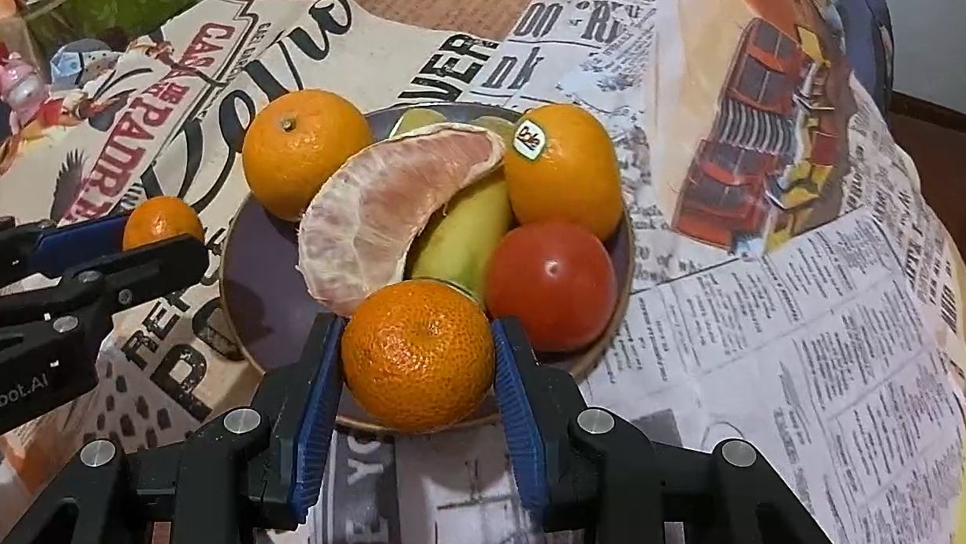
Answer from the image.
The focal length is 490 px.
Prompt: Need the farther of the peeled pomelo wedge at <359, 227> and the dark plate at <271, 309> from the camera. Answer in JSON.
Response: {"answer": "dark plate"}

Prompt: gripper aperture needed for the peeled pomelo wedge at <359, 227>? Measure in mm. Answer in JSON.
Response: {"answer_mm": 41}

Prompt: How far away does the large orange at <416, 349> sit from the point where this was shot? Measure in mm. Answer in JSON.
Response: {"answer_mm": 106}

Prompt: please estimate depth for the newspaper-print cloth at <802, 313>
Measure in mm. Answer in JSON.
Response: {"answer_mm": 171}

